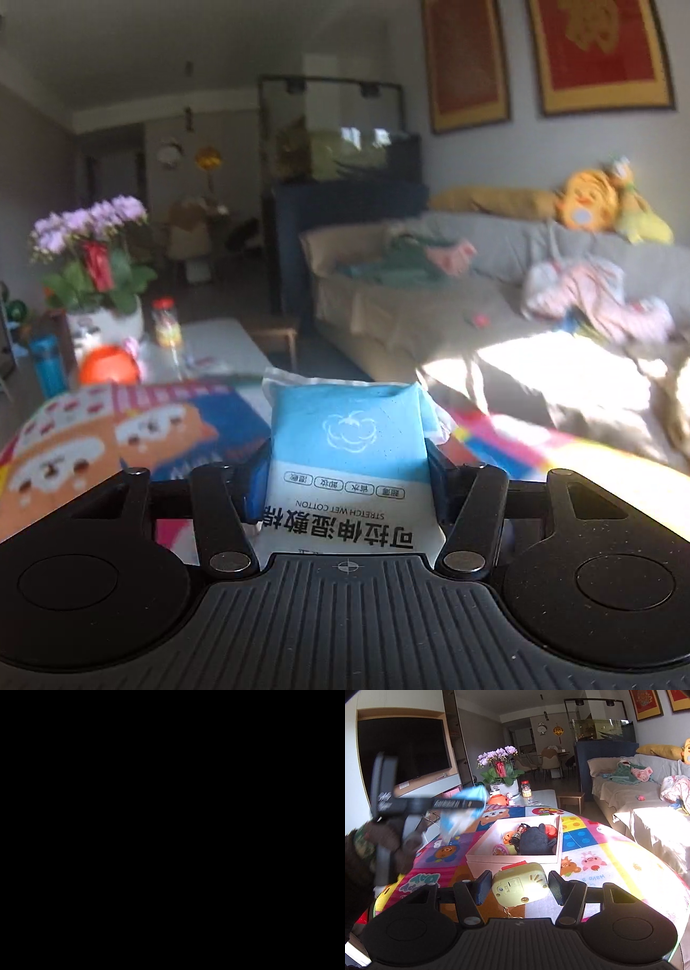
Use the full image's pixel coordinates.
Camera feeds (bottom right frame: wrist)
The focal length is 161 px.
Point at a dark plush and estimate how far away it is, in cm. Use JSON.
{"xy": [534, 841], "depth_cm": 32.9}
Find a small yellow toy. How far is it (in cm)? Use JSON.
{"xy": [517, 890], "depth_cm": 12.5}
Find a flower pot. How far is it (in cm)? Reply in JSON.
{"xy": [510, 790], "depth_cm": 133.9}
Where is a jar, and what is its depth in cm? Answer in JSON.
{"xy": [526, 789], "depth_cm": 138.0}
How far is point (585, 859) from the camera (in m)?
0.341
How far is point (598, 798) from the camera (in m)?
1.651
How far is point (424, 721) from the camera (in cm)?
165.0
